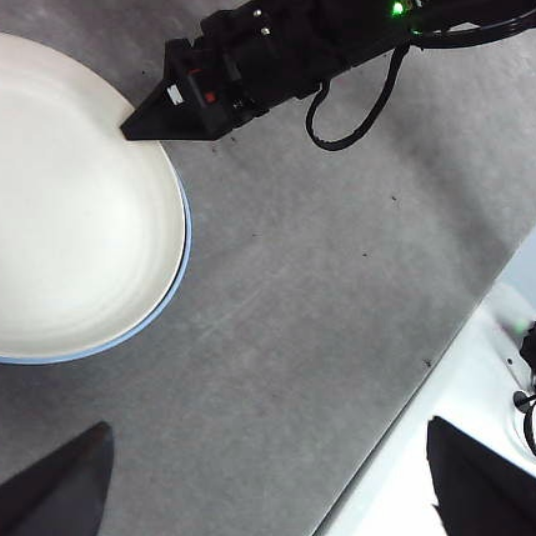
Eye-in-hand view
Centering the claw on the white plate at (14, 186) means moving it fifteen centimetres left and two centimetres up.
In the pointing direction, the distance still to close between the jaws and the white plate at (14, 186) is twenty-three centimetres.
